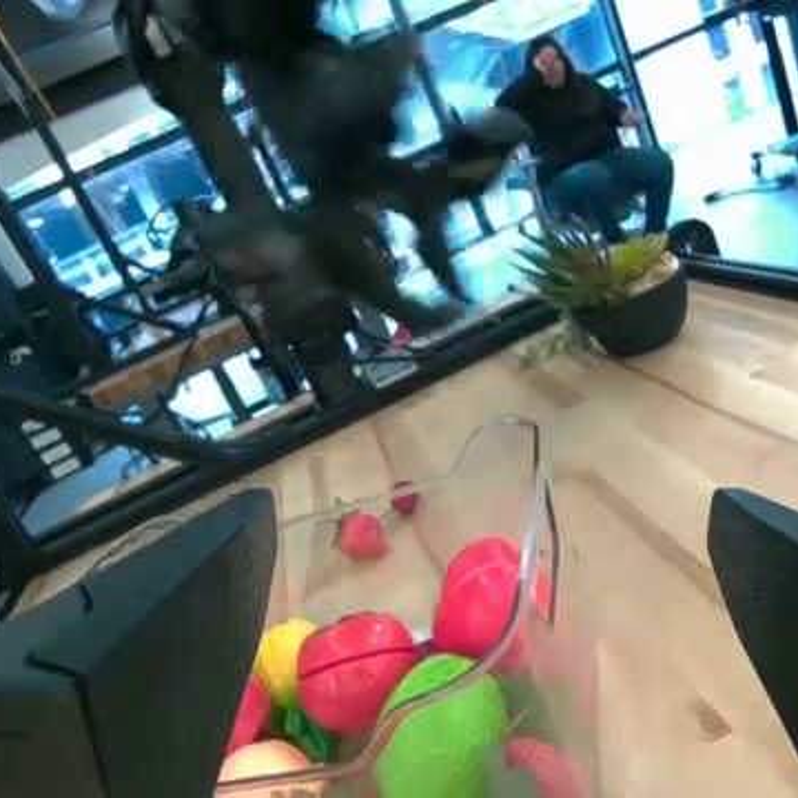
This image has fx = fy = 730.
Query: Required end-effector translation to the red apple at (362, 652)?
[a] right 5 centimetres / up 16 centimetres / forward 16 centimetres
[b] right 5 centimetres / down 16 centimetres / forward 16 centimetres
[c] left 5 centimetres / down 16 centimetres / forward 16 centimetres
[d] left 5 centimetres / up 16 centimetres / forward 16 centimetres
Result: c
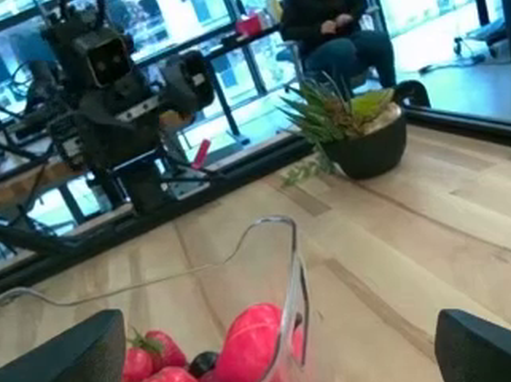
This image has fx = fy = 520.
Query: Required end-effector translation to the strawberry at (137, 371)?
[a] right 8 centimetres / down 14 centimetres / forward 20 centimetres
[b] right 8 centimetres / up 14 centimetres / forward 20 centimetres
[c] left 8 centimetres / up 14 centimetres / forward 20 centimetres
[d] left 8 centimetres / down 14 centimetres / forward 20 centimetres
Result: d
